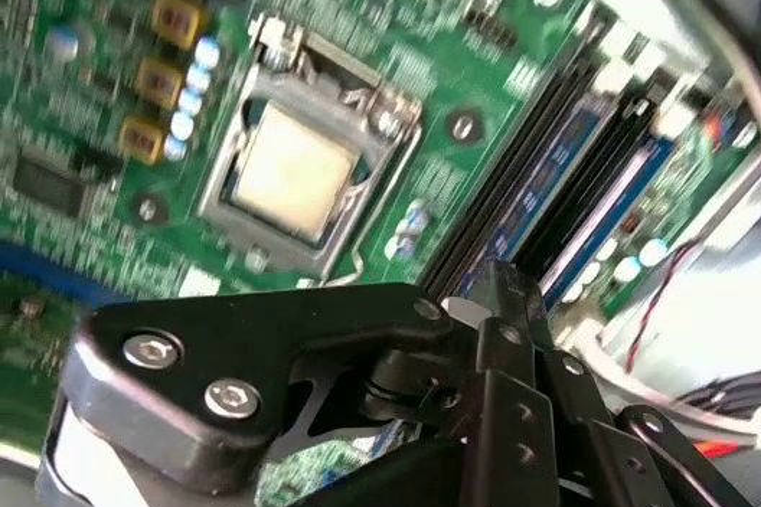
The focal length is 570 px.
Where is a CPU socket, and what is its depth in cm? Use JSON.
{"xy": [303, 162], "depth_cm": 17.2}
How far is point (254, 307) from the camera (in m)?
0.10
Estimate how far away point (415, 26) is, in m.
0.16
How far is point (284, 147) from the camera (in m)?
0.17
